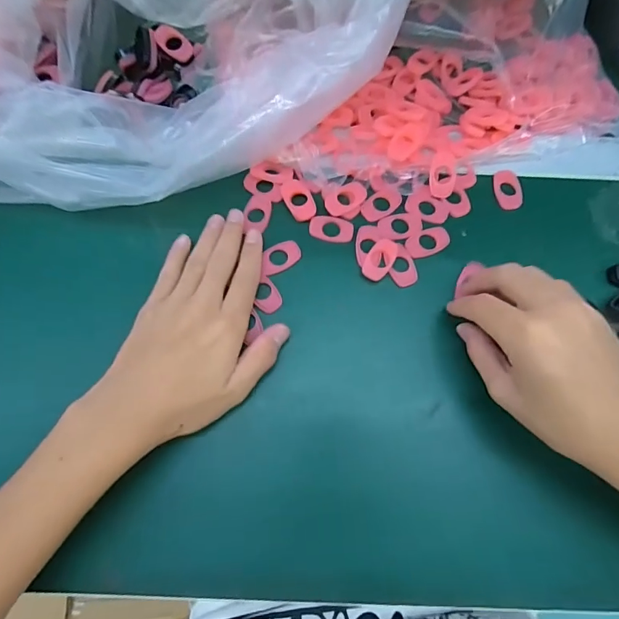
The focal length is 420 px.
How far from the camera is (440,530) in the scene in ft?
0.95

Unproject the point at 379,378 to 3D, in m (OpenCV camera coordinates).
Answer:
(0.049, 0.048, 0.291)

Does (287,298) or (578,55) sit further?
(578,55)

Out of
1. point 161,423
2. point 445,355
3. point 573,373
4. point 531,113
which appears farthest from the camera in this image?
point 531,113

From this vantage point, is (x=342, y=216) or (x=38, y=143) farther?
(x=342, y=216)

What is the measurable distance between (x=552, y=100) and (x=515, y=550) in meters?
0.33

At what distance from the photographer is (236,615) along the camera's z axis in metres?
0.38

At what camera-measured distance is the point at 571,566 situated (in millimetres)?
270

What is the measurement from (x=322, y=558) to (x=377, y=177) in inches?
11.04

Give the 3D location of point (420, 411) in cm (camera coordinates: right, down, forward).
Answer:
(7.6, 7.0, 28.6)

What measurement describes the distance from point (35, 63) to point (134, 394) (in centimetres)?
26.6

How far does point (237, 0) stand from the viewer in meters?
0.34

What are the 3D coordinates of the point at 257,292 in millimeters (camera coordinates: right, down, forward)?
(-36, -12, 291)

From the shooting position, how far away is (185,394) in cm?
24.2

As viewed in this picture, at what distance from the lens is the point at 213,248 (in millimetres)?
290

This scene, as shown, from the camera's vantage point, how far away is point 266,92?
0.895ft

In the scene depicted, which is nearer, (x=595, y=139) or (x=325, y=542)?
(x=325, y=542)

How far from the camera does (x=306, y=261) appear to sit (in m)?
0.30

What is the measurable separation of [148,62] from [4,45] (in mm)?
98

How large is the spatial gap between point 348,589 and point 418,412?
137 mm

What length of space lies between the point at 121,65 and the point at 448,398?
368mm

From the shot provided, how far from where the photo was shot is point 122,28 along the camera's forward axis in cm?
33.7

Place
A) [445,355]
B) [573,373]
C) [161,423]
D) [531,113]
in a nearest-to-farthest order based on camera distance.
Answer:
[573,373] < [161,423] < [445,355] < [531,113]
